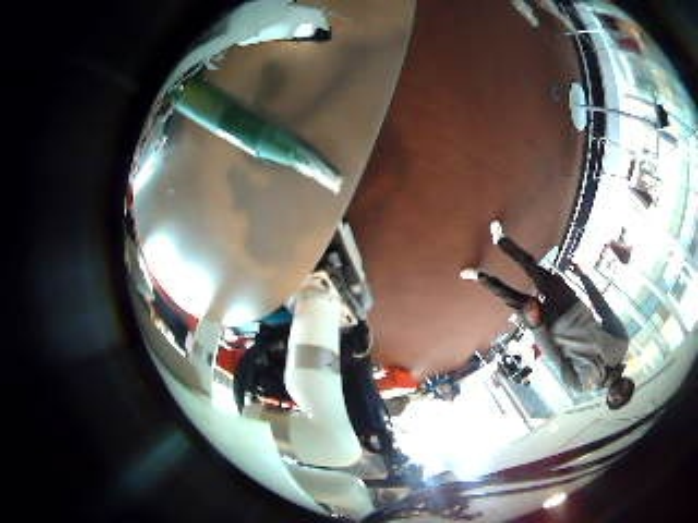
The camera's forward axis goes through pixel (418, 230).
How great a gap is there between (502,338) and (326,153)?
509.0 centimetres

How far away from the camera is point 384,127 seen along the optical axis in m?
0.81

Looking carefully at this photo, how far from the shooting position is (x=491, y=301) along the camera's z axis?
2.17m

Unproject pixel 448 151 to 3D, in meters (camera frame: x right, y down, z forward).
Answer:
(0.189, -0.511, 0.986)

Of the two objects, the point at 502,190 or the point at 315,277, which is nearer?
the point at 315,277

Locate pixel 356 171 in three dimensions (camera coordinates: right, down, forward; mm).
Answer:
(-62, -59, 151)

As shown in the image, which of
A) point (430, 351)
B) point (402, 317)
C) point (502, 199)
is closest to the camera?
point (502, 199)

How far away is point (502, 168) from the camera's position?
1167mm

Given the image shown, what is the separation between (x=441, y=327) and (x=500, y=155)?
2153mm

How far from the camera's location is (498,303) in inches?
90.20

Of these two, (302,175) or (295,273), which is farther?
(295,273)

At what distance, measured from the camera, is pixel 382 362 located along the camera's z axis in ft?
6.93

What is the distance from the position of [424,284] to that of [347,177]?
145.4 centimetres

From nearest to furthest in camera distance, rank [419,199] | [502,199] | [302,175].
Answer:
1. [302,175]
2. [419,199]
3. [502,199]

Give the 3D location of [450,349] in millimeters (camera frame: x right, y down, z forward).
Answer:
(585, 2233, 2600)

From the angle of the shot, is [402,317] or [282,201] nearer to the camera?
[282,201]

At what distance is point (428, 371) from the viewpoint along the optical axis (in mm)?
2929

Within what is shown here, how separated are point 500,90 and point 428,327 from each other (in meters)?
2.55

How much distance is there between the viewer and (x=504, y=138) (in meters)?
1.05

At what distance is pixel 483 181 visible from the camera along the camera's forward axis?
1.17m

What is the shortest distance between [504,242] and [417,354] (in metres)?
2.25

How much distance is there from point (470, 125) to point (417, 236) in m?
0.86

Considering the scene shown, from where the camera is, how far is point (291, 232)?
6.06 inches
